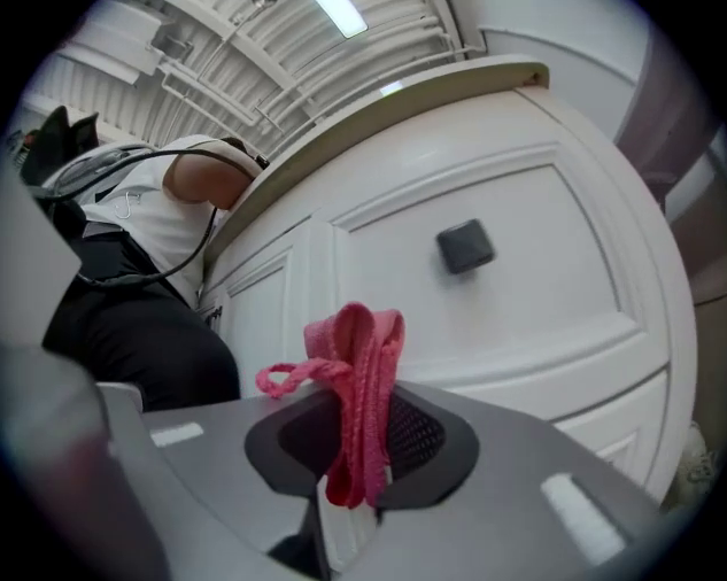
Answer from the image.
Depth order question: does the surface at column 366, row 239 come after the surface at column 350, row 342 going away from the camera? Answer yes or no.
Yes.
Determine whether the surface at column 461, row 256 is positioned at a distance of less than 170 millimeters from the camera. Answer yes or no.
Yes.
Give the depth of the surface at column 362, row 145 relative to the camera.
~184 millimeters.
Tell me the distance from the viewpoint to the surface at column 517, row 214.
~89 millimeters.
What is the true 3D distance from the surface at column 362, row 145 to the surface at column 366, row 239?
~146 millimeters.
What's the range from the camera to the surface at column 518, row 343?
~77 millimeters.
